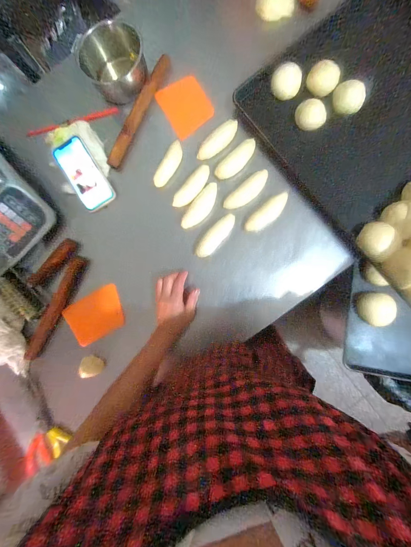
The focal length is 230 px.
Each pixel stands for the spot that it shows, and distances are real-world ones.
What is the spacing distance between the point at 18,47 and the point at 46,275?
124.5 cm

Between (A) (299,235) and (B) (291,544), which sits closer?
(B) (291,544)

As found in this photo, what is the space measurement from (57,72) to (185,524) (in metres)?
1.793

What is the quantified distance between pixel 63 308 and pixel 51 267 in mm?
97

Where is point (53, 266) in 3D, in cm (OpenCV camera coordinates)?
(-33.9, -1.6, 52.2)

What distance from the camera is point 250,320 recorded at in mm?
473

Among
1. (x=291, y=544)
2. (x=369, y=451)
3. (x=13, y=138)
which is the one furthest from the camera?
(x=13, y=138)

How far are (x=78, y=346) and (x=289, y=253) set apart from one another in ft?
1.615

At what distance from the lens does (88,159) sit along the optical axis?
19.90 inches

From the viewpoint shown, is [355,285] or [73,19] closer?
[355,285]

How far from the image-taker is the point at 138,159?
529 millimetres

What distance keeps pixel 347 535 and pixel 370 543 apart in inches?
0.44

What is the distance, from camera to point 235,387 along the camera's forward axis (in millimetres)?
260

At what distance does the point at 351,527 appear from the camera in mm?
141

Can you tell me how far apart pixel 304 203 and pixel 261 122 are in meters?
0.198

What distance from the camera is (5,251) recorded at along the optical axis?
513 mm

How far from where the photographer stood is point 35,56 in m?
1.117

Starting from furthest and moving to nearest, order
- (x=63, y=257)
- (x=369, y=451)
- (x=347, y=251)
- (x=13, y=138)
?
(x=13, y=138) > (x=63, y=257) > (x=347, y=251) > (x=369, y=451)

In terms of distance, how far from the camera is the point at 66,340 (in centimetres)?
51.2

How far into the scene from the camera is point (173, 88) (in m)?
0.524

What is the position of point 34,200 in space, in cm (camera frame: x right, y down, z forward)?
(-36.7, -15.6, 50.0)

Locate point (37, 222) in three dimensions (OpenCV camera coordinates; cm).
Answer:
(-37.3, -11.2, 51.7)

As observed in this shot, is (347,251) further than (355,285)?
No
